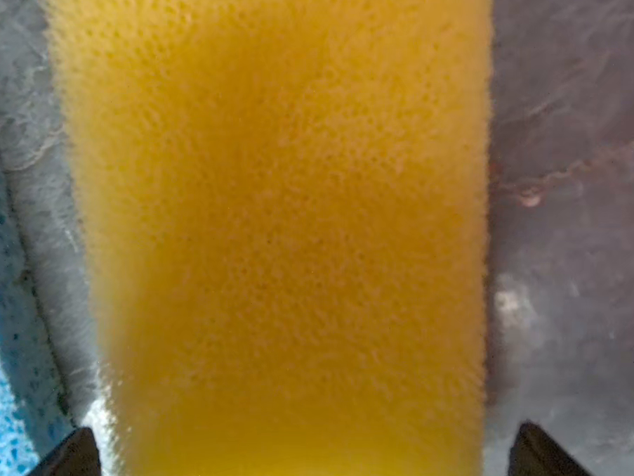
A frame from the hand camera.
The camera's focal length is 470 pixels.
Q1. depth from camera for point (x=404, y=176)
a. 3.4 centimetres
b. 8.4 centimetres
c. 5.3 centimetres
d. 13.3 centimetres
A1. b

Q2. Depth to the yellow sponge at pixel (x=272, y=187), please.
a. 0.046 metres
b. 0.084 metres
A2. b

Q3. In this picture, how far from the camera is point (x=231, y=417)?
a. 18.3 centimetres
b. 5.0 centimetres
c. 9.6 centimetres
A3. c

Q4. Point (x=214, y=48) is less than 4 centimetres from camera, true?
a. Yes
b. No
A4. b

